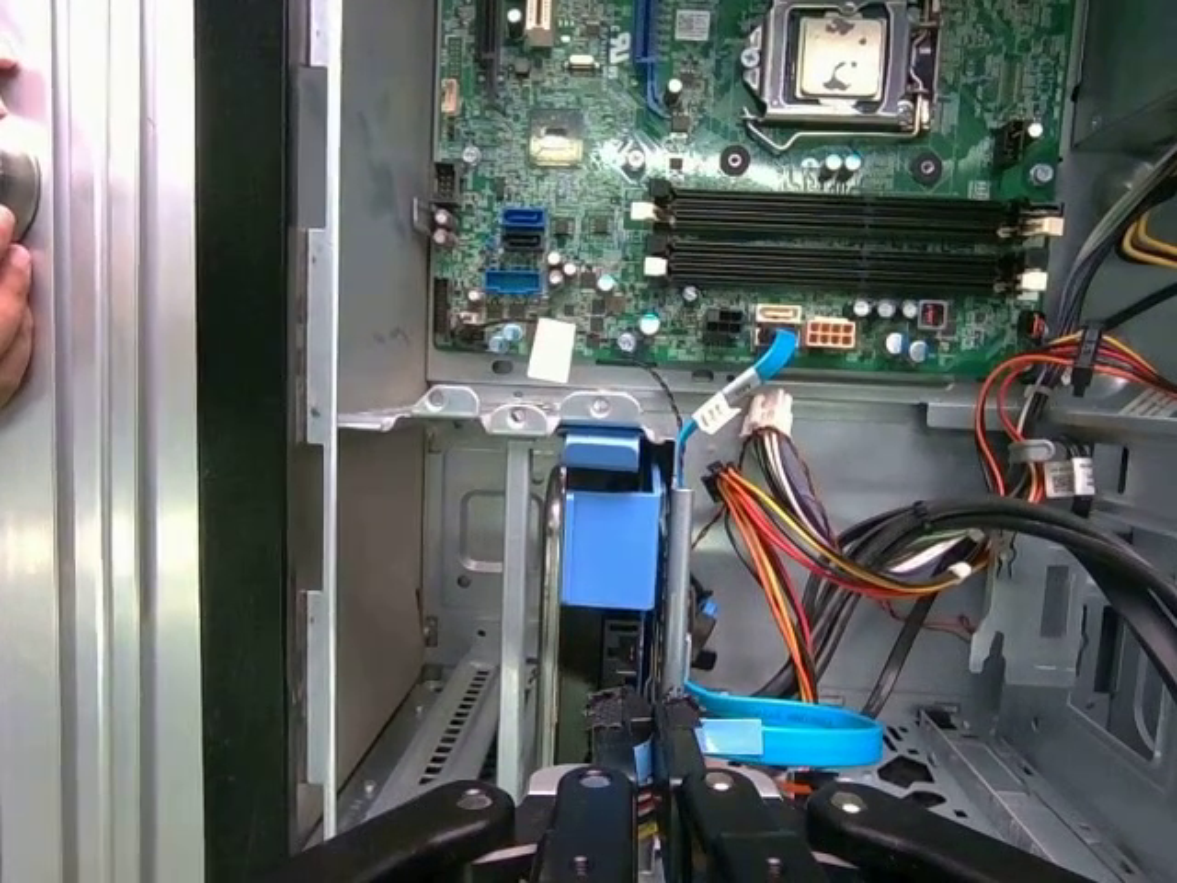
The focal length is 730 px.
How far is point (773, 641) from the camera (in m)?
0.331
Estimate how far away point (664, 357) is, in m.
0.306
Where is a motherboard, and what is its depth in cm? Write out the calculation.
Pixel: (681, 179)
Edges: (434, 171), (1052, 189)
Size in the image = sqrt((1052 - 434)**2 + (189 - 171)**2) = 618 px
Actual size ~ 25.1 cm
Distance from the camera = focal length * actual size / size in the image = 730 * 25.1 / 618 = 29.6 cm
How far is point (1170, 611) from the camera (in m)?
0.202
